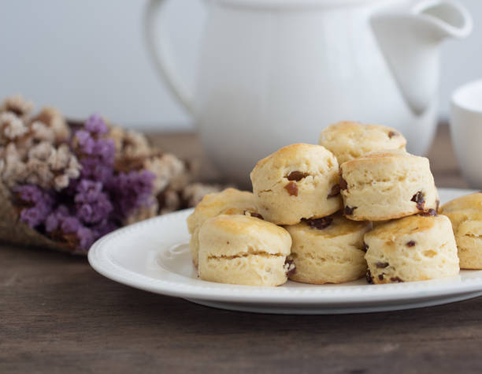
<question>Which one's nearer, pixel x=349, y=143 or pixel x=172, y=186? Return JSON.</question>
<answer>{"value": "pixel x=349, y=143"}</answer>
<question>How far do you reckon the scone at x=387, y=186 is from pixel x=172, y=186, in mm? Return JSON.</question>
<answer>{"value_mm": 225}</answer>
<question>In this picture, how far from the camera is the scone at x=387, y=186, in mm? Return JSON.</question>
<answer>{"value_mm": 563}</answer>
<question>how far away is pixel x=248, y=41 from the camera in this shot
In mm, please. Return JSON.</question>
<answer>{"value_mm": 755}</answer>
